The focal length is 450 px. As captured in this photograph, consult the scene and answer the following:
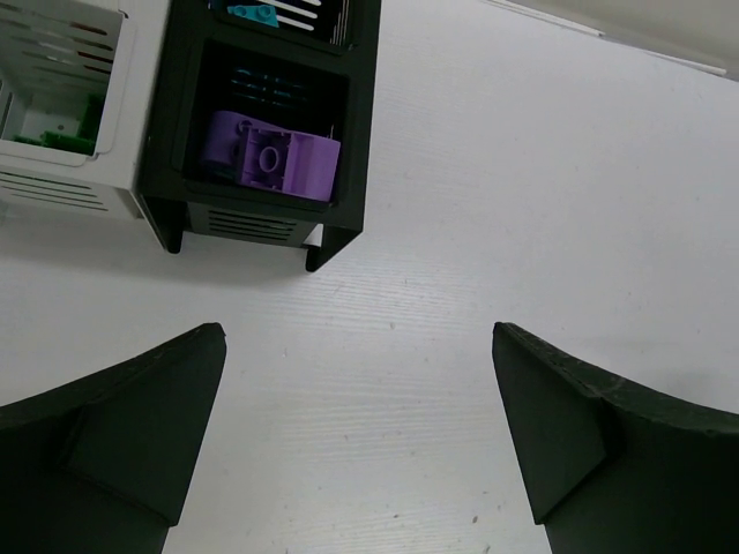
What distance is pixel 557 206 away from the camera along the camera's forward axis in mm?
445

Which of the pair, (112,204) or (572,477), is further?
(112,204)

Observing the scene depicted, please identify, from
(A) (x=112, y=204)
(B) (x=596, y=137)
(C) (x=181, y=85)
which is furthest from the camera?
(B) (x=596, y=137)

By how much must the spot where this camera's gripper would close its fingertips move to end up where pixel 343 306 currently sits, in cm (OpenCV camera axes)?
(-1.7, 0.2, 21.0)

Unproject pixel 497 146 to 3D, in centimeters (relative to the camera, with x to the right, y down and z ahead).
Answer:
(11.9, -13.2, 43.3)

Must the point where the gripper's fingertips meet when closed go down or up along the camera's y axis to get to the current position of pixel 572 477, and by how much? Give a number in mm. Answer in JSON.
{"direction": "down", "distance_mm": 23}

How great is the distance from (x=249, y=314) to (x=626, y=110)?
0.462 meters

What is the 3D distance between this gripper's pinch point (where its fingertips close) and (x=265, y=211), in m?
0.101

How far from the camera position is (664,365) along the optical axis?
0.460m

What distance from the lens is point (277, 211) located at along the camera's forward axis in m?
0.224

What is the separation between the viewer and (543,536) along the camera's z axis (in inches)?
4.20

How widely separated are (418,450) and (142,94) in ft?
1.005

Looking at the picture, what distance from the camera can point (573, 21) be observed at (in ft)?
1.679

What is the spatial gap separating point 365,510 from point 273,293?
0.179 meters

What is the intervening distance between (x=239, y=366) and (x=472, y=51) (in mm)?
366

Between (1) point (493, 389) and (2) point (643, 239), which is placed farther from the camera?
(2) point (643, 239)

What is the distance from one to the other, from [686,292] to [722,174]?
0.168 metres

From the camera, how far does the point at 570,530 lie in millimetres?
92

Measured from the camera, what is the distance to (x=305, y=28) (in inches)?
13.13

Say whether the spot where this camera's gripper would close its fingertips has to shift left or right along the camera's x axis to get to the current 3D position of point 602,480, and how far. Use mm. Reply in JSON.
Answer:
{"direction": "right", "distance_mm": 46}

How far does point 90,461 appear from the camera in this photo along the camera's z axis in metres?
0.082

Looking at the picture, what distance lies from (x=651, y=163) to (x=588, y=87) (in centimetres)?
11.2

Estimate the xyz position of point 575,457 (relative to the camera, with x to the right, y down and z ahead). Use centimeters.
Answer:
(4.0, 3.4, 8.9)

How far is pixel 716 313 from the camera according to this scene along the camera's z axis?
49.7 centimetres

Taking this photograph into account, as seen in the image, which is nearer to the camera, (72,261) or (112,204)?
(112,204)

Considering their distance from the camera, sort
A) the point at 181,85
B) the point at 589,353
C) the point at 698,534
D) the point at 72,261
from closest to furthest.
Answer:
the point at 698,534
the point at 181,85
the point at 72,261
the point at 589,353

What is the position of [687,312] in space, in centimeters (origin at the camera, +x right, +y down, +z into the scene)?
(34.0, 3.1, 48.2)
